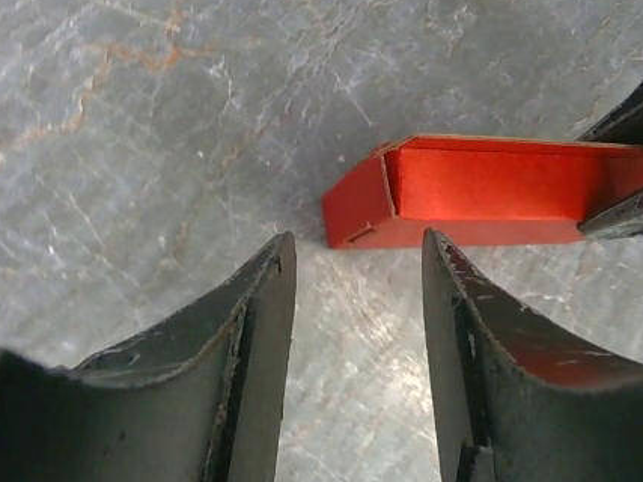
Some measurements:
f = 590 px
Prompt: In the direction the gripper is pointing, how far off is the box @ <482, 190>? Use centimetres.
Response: 4.3 centimetres.

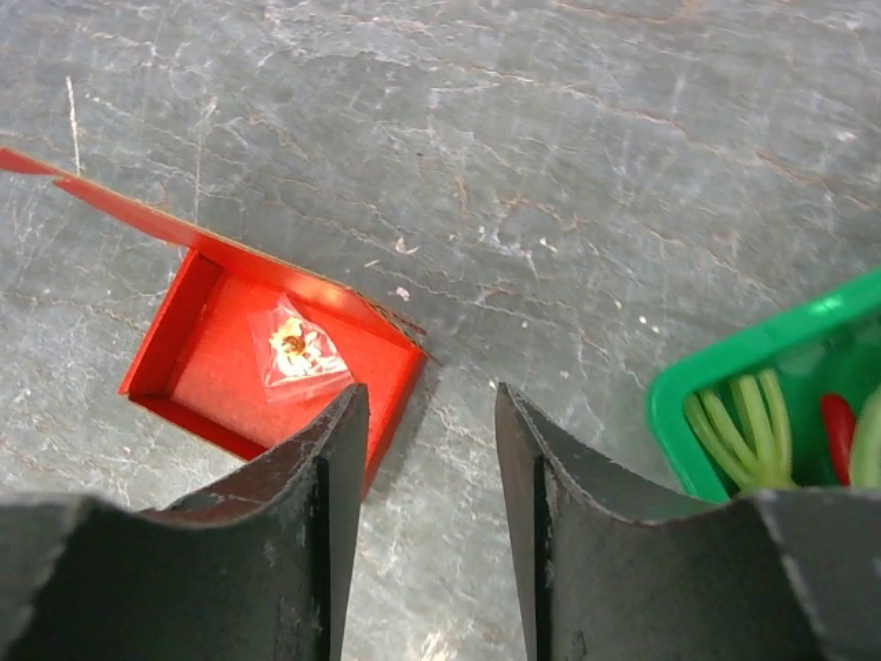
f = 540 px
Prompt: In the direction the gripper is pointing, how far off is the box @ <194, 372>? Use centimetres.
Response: 8.3 centimetres.

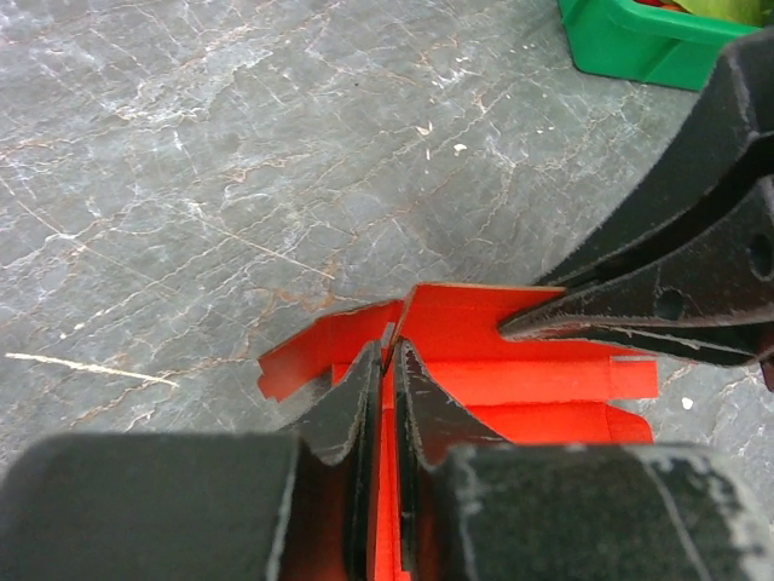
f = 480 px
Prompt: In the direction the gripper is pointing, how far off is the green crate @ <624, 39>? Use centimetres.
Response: 25.4 centimetres.

